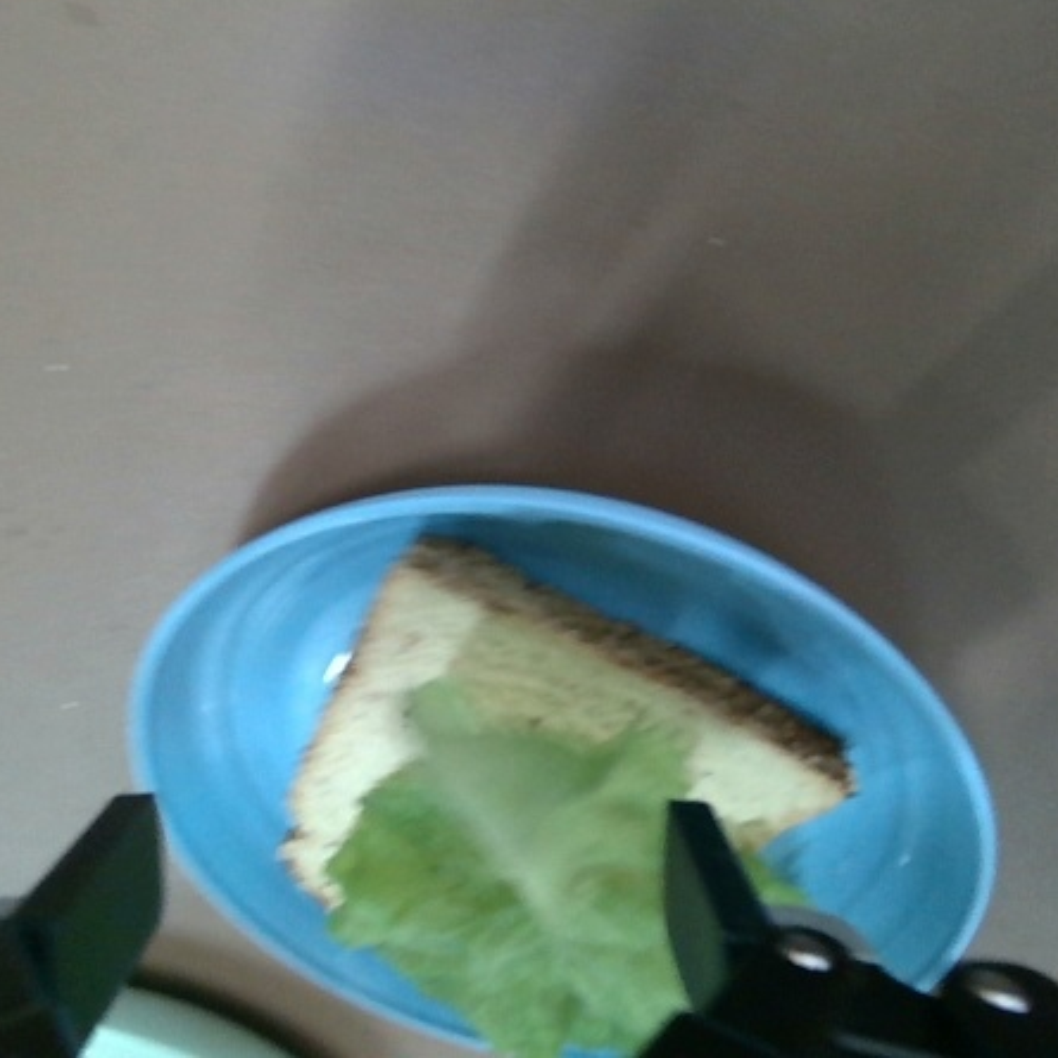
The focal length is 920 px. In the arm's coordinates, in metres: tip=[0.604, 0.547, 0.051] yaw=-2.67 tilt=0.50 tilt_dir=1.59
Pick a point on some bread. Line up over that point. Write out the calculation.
Bread: at (552, 664)
Where the gripper would land: (466, 688)
Error right in the picture ~ 0.017 m
Error up in the picture ~ 0.007 m
Picture right, in the arm's axes = (cos(yaw), sin(yaw)) = (cos(-2.67), sin(-2.67)) = (-0.891, -0.454)
Picture up, in the arm's axes = (-sin(yaw), cos(yaw)) = (0.454, -0.891)
Move = error right * picture right + error up * picture up = 0.017 * (-0.891, -0.454) + 0.007 * (0.454, -0.891) = (-0.012, -0.014) m
New position = tip + move = (0.604, 0.547) + (-0.012, -0.014) = (0.592, 0.533) m
Distance to move = sqrt((-0.012)**2 + (-0.014)**2) = 0.018 m
Lined up to begin with (within 0.02 m)? 0.018 < 0.02, so yes
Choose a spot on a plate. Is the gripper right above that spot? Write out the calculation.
Plate: at (246, 655)
Where the gripper would land: (466, 688)
Error right in the picture ~ -0.056 m
Error up in the picture ~ -0.012 m, after correcting for the viewing angle (in raw pixels, the point is above the landing spot)
Picture right, in the arm's axes = (cos(yaw), sin(yaw)) = (cos(-2.67), sin(-2.67)) = (-0.891, -0.454)
Picture up, in the arm's axes = (-sin(yaw), cos(yaw)) = (0.454, -0.891)
Move = error right * picture right + error up * picture up = -0.056 * (-0.891, -0.454) + (-0.012) * (0.454, -0.891) = (0.044, 0.036) m
New position = tip + move = (0.604, 0.547) + (0.044, 0.036) = (0.648, 0.583) m
Distance to move = sqrt(0.044**2 + 0.036**2) = 0.057 m
Lined up (within 0.02 m)? 0.057 >= 0.02, so no
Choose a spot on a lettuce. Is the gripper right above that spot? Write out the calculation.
Lettuce: at (500, 866)
Where the gripper would land: (466, 688)
Error right in the picture ~ 0.010 m
Error up in the picture ~ -0.039 m
Picture right, in the arm's axes = (cos(yaw), sin(yaw)) = (cos(-2.67), sin(-2.67)) = (-0.891, -0.454)
Picture up, in the arm's axes = (-sin(yaw), cos(yaw)) = (0.454, -0.891)
Move = error right * picture right + error up * picture up = 0.010 * (-0.891, -0.454) + (-0.039) * (0.454, -0.891) = (-0.027, 0.030) m
New position = tip + move = (0.604, 0.547) + (-0.027, 0.030) = (0.577, 0.577) m
Distance to move = sqrt((-0.027)**2 + 0.030**2) = 0.040 m
Lined up (within 0.02 m)? 0.040 >= 0.02, so no
